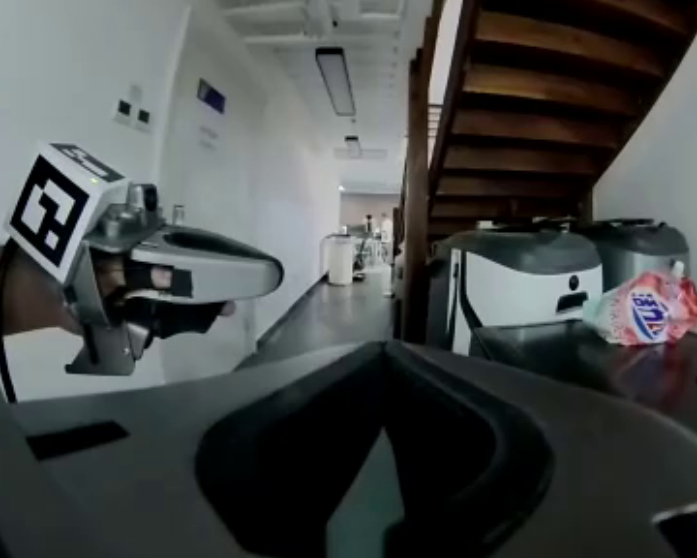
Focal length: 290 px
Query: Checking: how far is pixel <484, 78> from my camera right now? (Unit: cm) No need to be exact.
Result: 110
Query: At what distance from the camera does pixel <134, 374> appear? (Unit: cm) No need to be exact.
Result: 116
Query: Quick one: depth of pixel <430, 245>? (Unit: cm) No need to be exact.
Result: 224
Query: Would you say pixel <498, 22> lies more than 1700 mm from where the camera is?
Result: no
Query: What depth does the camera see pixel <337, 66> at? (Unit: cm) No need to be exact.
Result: 180
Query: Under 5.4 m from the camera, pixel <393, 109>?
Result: yes
